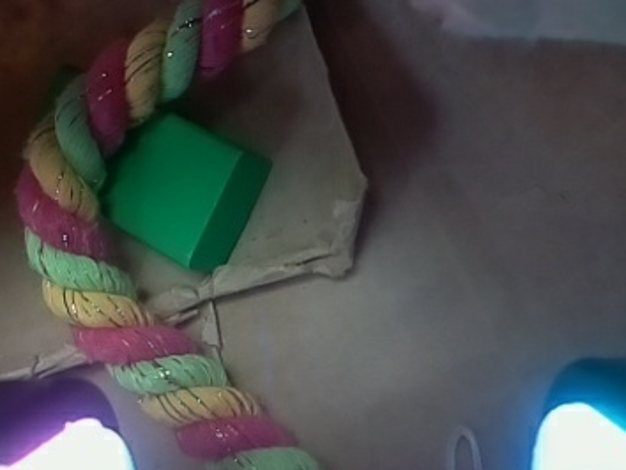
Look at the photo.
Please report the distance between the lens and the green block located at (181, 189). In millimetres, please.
~126 millimetres
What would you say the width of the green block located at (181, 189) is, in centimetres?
~3 centimetres
